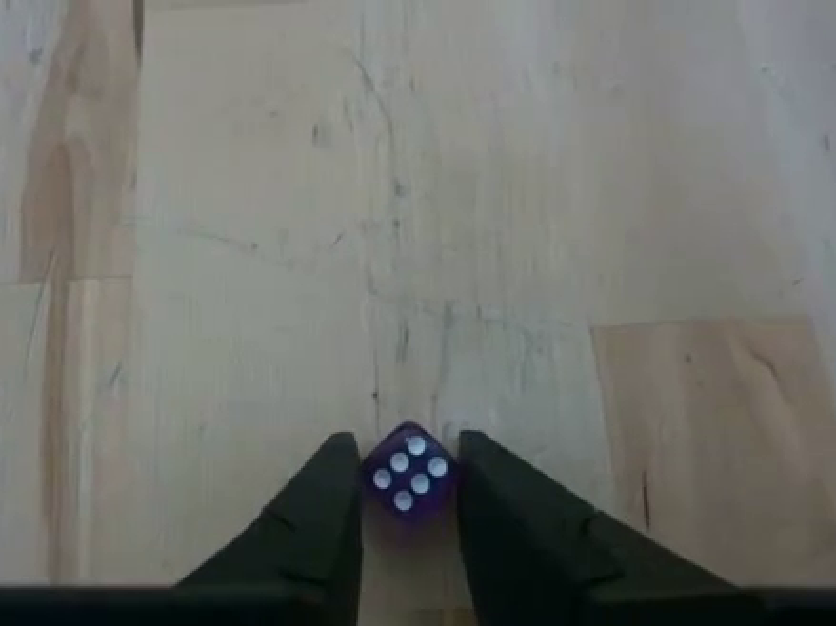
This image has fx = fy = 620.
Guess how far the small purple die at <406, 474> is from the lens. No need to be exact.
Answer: Around 10 cm.
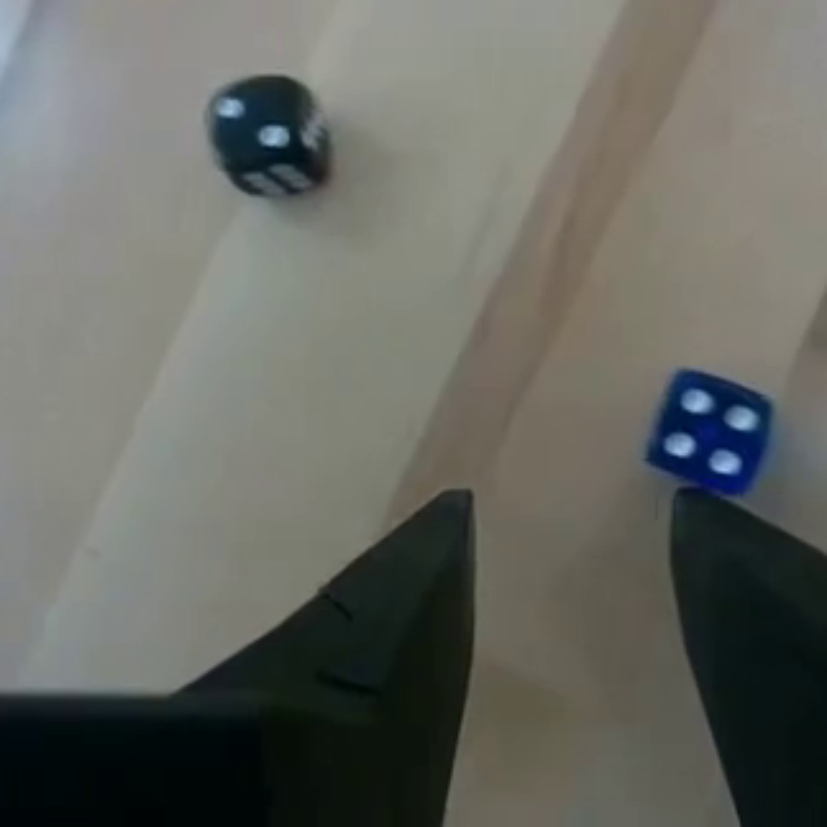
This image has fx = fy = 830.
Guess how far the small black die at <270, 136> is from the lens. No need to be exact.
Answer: Around 12 cm.
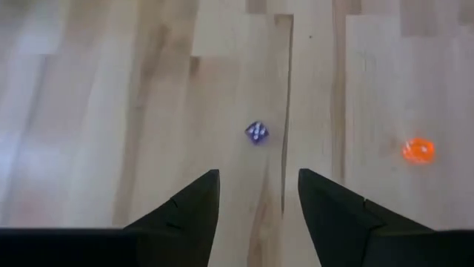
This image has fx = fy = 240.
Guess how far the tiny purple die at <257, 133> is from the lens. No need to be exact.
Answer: Around 19 cm.
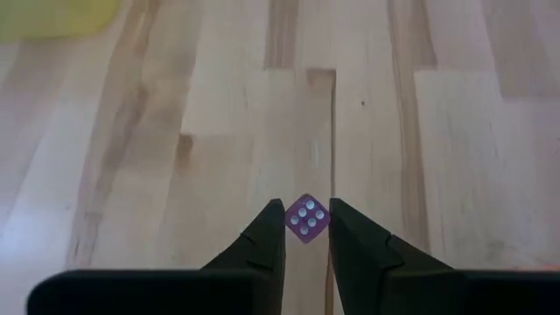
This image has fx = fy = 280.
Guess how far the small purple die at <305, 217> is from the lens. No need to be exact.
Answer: Around 10 cm.
